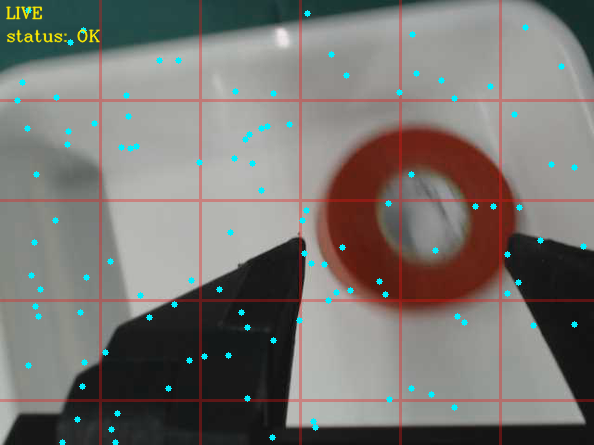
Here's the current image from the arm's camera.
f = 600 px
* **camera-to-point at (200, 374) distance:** 0.082 m
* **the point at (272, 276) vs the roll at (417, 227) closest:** the point at (272, 276)
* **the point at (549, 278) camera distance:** 0.147 m
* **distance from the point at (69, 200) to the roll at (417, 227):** 0.131 m
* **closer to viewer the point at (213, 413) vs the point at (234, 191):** the point at (213, 413)
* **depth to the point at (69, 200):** 0.227 m
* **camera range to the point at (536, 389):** 0.241 m
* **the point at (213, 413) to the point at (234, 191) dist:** 0.168 m
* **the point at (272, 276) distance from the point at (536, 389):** 0.169 m
